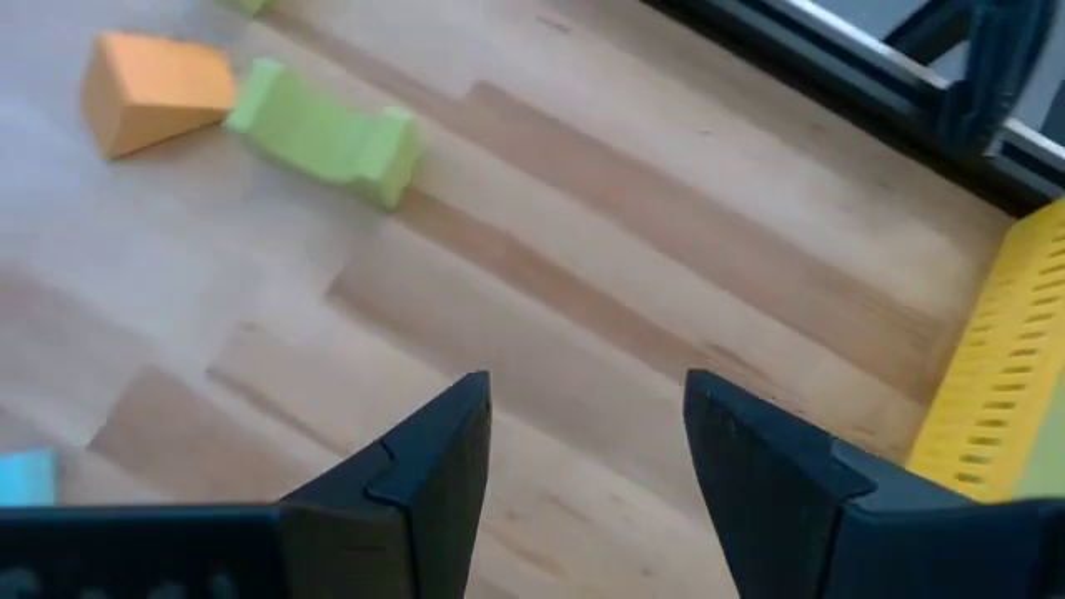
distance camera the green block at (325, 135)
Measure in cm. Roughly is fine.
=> 21 cm.
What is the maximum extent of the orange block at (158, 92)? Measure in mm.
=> 58 mm.
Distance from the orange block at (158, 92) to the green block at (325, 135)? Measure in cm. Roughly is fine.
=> 6 cm.
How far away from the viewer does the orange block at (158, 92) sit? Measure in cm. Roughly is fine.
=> 20 cm.
